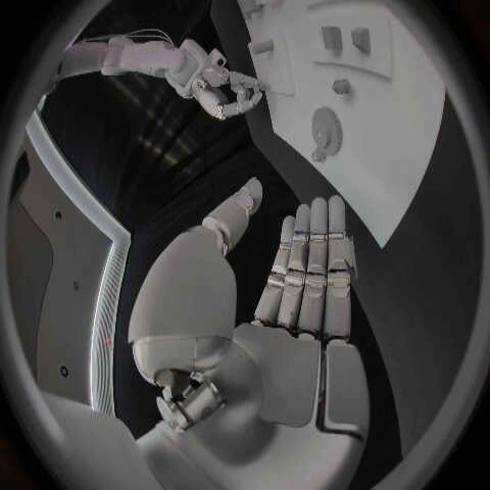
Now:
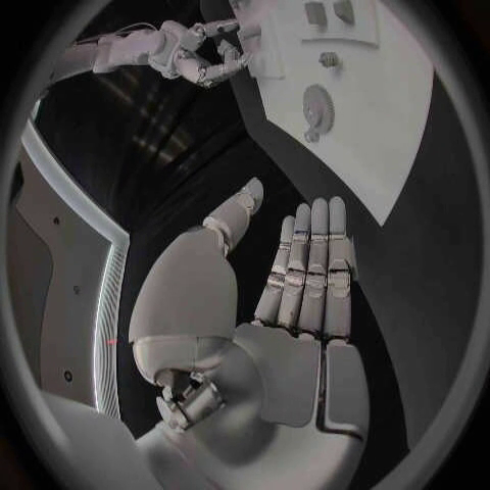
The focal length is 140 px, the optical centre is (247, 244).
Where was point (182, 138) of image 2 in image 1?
[187, 142]
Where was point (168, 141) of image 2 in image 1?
[174, 144]
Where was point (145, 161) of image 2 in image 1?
[150, 162]
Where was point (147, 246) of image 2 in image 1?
[148, 247]
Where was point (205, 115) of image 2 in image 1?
[211, 121]
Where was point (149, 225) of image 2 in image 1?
[151, 226]
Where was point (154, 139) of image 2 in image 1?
[160, 141]
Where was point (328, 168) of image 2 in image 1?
[332, 187]
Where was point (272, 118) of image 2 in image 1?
[279, 132]
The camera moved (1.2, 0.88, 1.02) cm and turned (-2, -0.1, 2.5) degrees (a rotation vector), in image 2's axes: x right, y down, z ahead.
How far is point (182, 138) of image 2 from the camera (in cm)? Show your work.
Match in image 1: (187, 142)
Lens distortion: too large to triangulate
Estimated depth: about 124.0 cm
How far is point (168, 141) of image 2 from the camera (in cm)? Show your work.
Match in image 1: (174, 144)
Lens distortion: too large to triangulate
Estimated depth: about 119.1 cm
